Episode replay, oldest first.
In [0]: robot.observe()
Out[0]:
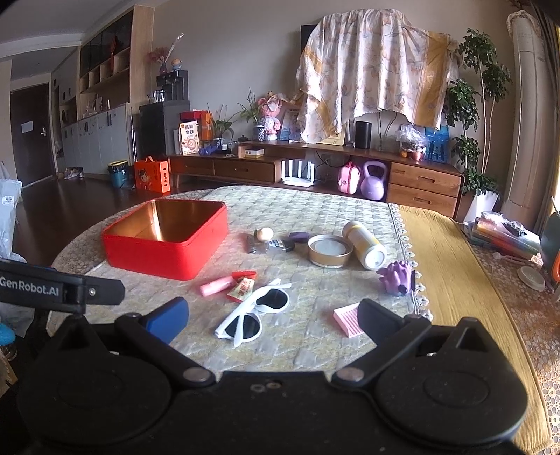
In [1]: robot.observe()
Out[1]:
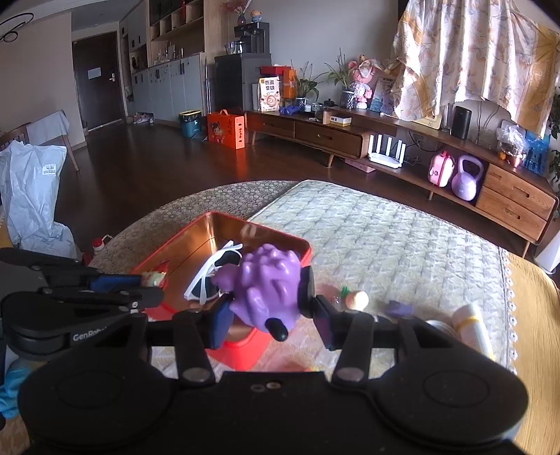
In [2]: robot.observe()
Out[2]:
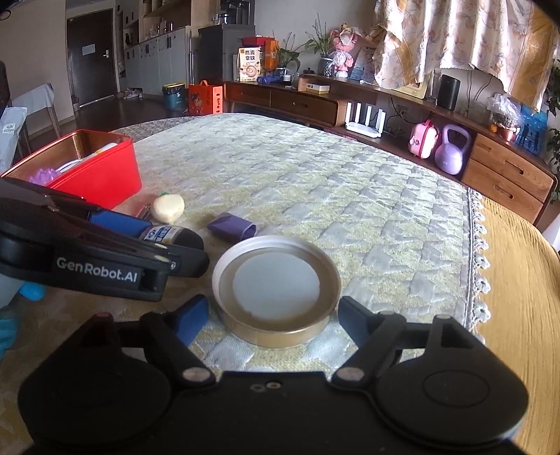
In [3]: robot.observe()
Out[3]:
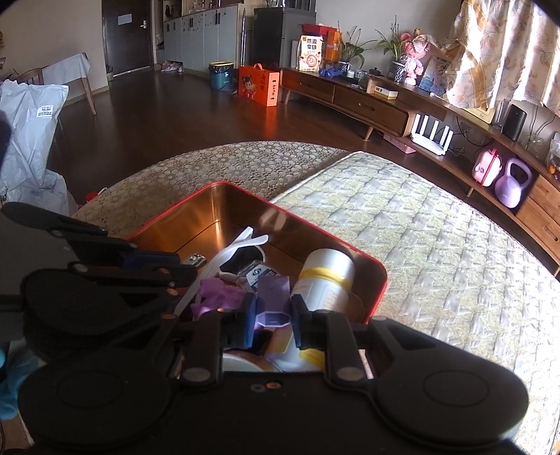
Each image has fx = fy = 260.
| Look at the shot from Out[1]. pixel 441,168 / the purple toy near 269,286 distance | 160.8 cm |
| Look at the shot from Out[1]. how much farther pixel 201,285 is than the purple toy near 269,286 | 21.4 cm |
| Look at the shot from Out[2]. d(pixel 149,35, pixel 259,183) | 435.3 cm |
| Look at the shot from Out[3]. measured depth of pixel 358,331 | 8.8 cm |
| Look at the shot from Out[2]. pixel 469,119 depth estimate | 105.1 cm |
